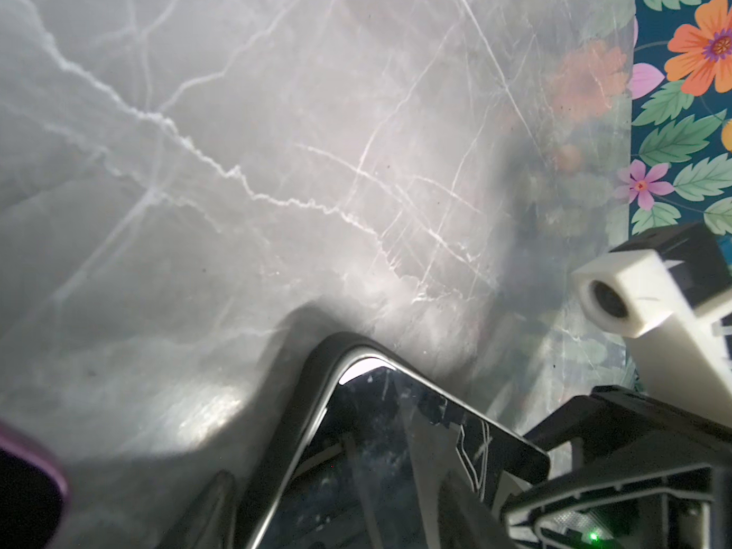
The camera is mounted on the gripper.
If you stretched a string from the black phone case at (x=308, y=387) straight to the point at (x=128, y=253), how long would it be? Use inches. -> 2.3 inches or so.
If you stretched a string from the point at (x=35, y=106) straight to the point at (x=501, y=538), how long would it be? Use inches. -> 4.6 inches or so.
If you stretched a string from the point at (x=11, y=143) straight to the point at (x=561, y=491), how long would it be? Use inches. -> 7.5 inches or so.
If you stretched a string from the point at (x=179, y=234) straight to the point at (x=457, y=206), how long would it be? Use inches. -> 5.0 inches or so.
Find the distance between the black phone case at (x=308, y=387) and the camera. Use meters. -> The black phone case at (x=308, y=387) sits about 0.104 meters away.
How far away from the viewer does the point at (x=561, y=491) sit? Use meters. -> About 0.141 meters.
